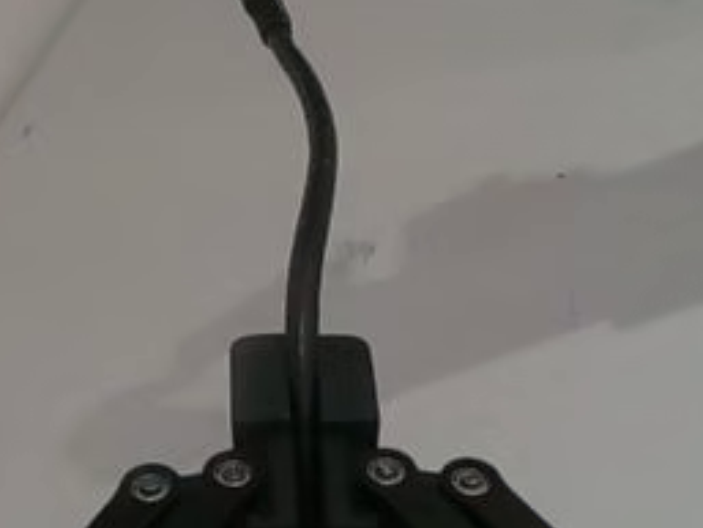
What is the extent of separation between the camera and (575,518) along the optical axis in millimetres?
314

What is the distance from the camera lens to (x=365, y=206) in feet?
1.514

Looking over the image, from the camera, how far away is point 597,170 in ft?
1.409

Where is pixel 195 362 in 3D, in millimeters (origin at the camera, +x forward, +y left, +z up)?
(434, 63, -40)

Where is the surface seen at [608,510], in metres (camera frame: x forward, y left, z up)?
(0.313, -0.073, -0.070)

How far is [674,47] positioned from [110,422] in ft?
0.925

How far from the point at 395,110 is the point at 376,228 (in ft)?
0.280

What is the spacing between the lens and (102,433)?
1.357 ft

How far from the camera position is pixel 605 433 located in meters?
0.333

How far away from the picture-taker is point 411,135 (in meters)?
0.490

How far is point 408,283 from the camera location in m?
0.414

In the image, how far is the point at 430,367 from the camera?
0.377 m

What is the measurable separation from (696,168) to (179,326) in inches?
8.50

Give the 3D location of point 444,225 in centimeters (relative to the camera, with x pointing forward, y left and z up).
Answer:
(43.4, -3.6, 1.5)

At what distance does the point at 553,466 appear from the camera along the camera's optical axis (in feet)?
1.083
